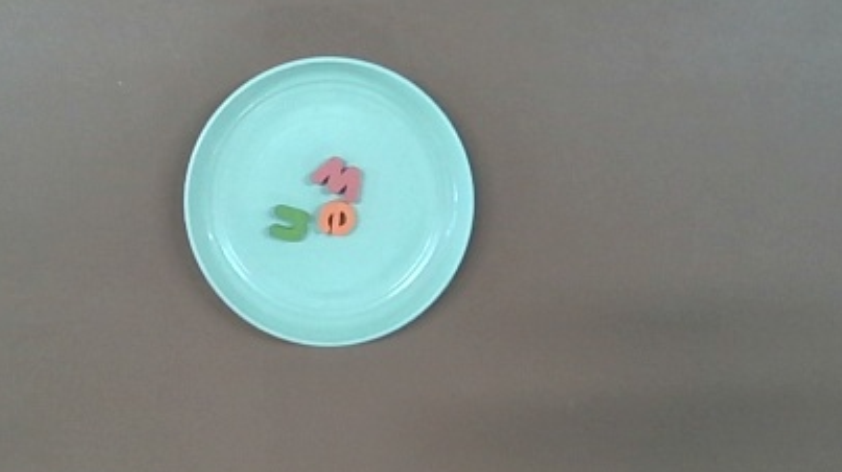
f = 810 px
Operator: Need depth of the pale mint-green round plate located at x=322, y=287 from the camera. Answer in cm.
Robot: around 58.8cm
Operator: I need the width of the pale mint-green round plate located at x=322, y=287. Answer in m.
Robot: around 0.199m
